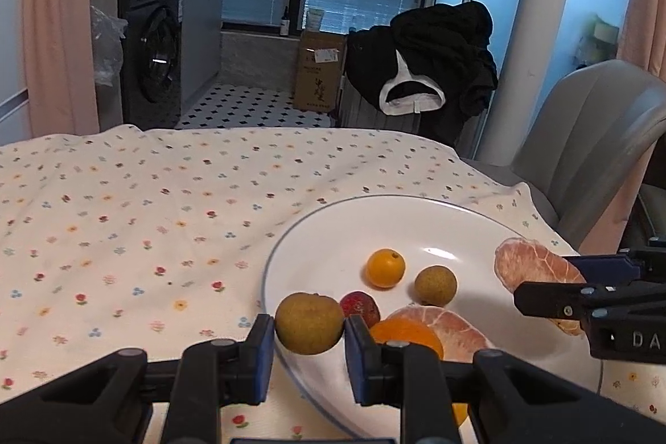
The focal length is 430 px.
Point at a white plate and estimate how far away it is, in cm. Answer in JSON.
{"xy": [320, 256], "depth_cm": 26.1}
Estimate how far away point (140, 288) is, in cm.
25.0
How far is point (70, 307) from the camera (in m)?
0.223
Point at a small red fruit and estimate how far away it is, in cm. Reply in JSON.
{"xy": [358, 302], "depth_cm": 22.9}
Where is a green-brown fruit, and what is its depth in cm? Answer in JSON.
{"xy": [308, 320], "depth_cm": 14.9}
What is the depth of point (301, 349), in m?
0.148
